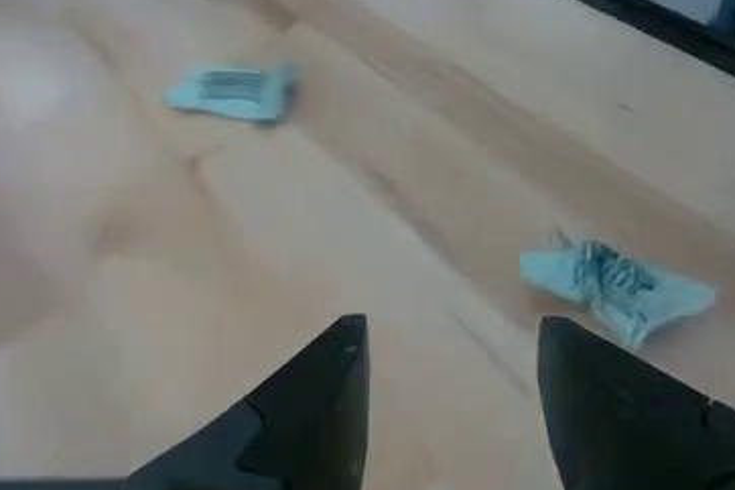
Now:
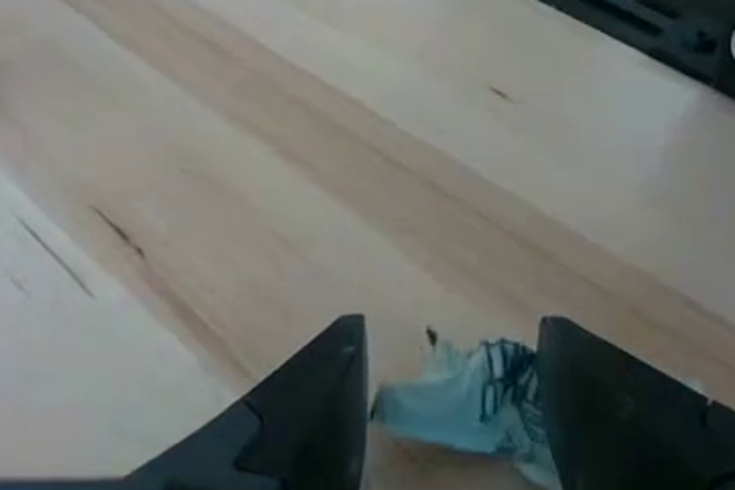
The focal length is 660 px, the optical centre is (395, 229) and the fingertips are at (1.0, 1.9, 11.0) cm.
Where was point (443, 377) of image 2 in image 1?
[557, 257]
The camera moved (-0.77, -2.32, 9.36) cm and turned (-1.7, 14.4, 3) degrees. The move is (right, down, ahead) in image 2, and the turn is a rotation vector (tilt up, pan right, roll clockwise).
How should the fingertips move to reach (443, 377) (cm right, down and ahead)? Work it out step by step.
Match in image 1: (557, 257)
Lens distortion: small
Corrected for the turn = (557, 257) rotated by (1.7, -14.4, -3) degrees = (389, 233)
Shift in y = 233 - 377 = -144 px
Pixels from centre = 233 - 229 = 4 px
Depth = (focal length * move down - pixels from centre * move ahead) / shift = (660 * (-2.32) - 4 * 9.36) / (-144) = (-1531.2 - 37.44) / (-144) = -1568.64 / (-144) = 10.9 cm
Right of the camera = (x - centre x) * depth / focal length = (443 - 395) * 10.9 / 660 = 0.8 cm
Down from the camera = (y - centre y) * depth / focal length = (377 - 229) * 10.9 / 660 = 2.4 cm
From the fingertips = (right, down, depth) - fingertips = (0.8, 2.4, 10.9) - (1.0, 1.9, 11.0) = (-0.2, 0.5, -0.1) cm
Between the fingers? yes
